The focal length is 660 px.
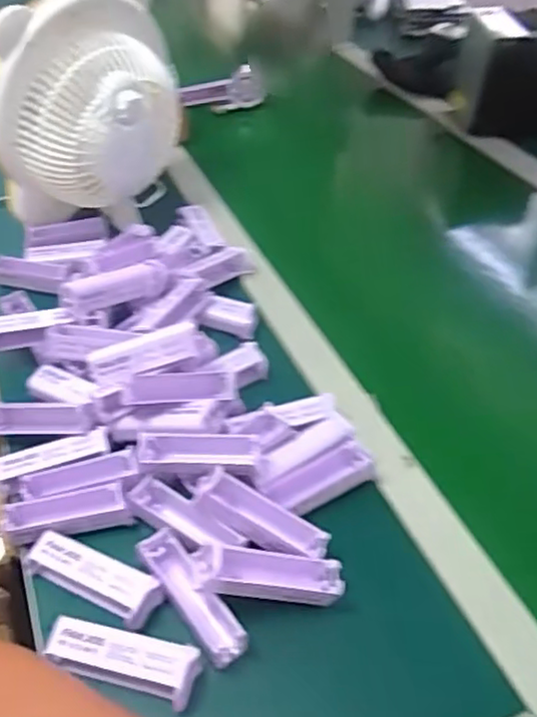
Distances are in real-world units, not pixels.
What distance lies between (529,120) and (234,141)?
0.439m

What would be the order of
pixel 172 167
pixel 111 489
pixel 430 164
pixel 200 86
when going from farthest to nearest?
pixel 430 164
pixel 200 86
pixel 172 167
pixel 111 489

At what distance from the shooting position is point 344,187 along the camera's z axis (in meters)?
1.261

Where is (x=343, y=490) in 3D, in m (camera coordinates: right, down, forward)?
(0.059, 0.108, 0.571)

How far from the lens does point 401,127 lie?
118.6 cm

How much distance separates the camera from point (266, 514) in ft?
1.711

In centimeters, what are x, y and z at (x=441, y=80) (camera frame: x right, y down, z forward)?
(29.0, -47.8, 116.4)

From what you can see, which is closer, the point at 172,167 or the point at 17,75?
the point at 17,75

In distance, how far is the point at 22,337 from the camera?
0.646 m

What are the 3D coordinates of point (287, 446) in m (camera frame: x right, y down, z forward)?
(0.013, 0.073, 0.568)

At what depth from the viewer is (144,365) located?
0.587 m

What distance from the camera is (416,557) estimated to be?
54.1cm

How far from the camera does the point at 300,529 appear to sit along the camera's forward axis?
1.714 ft

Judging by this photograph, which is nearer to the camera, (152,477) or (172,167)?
(152,477)

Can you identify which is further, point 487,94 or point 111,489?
point 487,94

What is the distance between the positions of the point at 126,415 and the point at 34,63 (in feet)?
1.300

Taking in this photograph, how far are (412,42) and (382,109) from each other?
19.4 cm

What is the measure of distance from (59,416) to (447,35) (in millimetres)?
994

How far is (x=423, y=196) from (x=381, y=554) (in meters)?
0.847

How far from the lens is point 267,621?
0.502m

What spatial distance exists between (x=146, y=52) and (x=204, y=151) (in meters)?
0.341

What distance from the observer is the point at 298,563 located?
50.6cm

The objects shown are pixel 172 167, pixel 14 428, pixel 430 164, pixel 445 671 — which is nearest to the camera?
pixel 445 671
